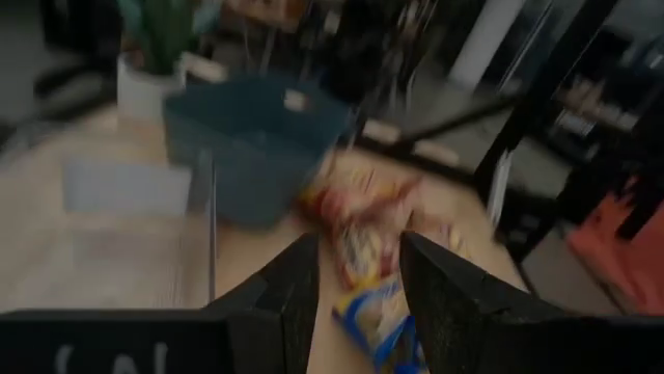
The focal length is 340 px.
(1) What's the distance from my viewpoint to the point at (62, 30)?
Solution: About 234.6 cm.
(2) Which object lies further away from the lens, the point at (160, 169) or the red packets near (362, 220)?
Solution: The red packets near (362, 220).
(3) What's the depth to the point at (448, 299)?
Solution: About 7.2 cm.
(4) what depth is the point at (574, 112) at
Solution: About 76.7 cm.
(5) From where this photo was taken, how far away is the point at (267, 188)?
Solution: About 37.9 cm.
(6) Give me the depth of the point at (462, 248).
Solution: About 46.8 cm.
